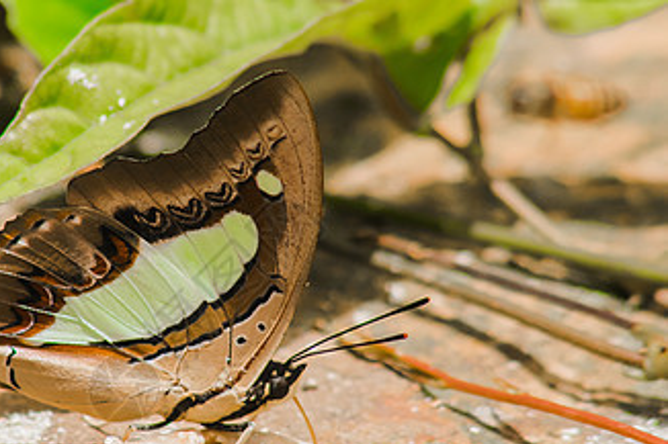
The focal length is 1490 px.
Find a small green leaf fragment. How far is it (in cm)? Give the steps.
Pixel: (480, 60)
Endpoints: (451, 105), (507, 15)
Span in pixels = √((507 − 451)² + (105 − 15)²) = 106 px
Actual span ≈ 1.7 cm
Depth = focal length × actual span / span in pixels = 1490 × 1.7 / 106 = 23.9 cm
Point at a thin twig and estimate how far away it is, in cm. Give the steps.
Pixel: (523, 316)
Endpoints: (390, 262), (642, 363)
Span in pixels = √((642 − 390)² + (363 − 262)²) = 271 px
Actual span ≈ 4.0 cm
Depth = focal length × actual span / span in pixels = 1490 × 4.0 / 271 = 22.0 cm
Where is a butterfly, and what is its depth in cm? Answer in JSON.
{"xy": [156, 273], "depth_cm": 19.0}
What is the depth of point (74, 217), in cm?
18.7
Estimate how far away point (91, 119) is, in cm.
20.3
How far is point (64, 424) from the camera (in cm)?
20.4
